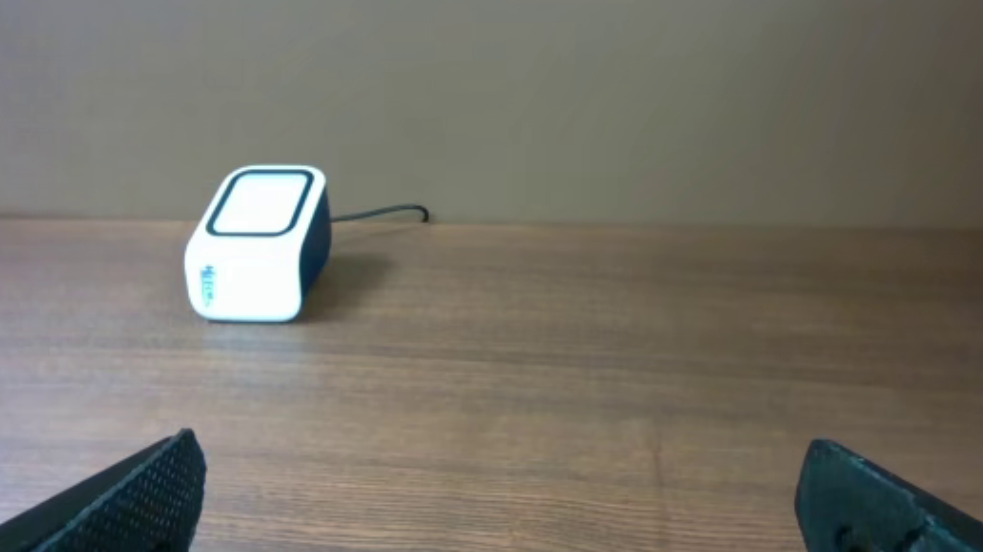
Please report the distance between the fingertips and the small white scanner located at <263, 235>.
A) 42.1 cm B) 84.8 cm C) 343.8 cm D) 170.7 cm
A) 42.1 cm

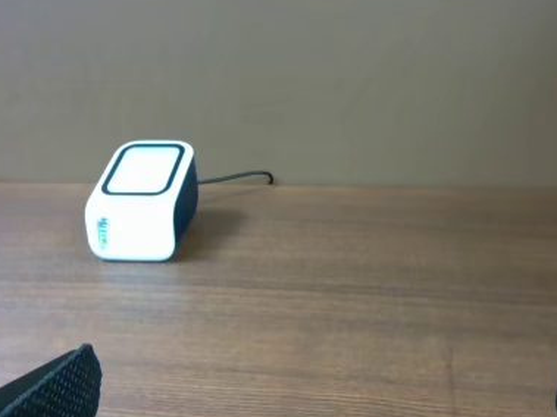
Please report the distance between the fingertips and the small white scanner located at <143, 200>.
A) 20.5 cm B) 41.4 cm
B) 41.4 cm

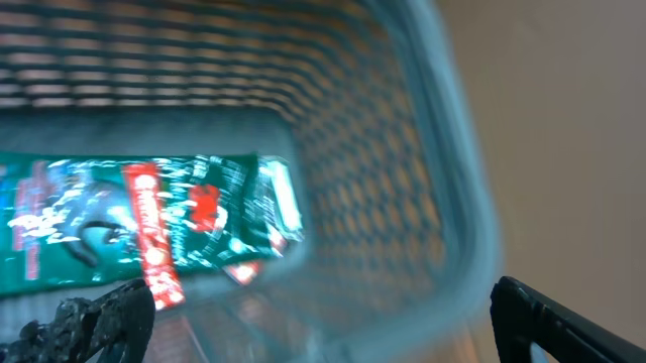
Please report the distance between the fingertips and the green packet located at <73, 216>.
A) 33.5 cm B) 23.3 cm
A) 33.5 cm

